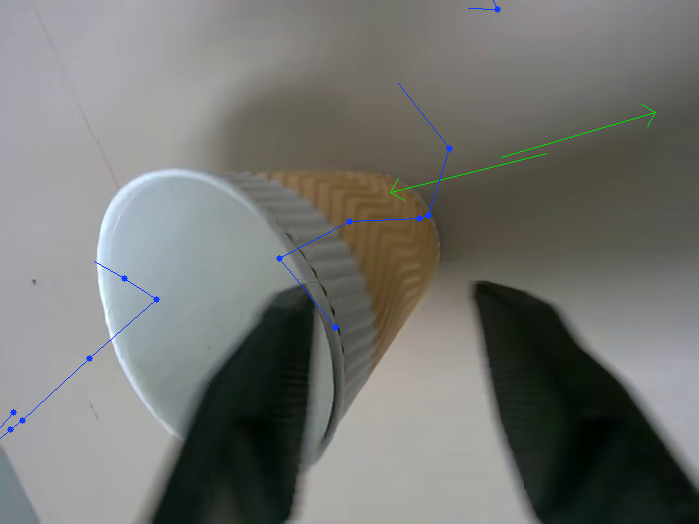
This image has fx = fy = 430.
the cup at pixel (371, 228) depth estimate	11.5 cm
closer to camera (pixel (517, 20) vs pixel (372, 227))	pixel (372, 227)
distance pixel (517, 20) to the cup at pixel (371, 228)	8.7 cm
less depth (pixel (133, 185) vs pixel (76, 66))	pixel (133, 185)
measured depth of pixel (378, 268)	10.9 cm
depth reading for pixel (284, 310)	8.1 cm
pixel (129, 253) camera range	11.9 cm
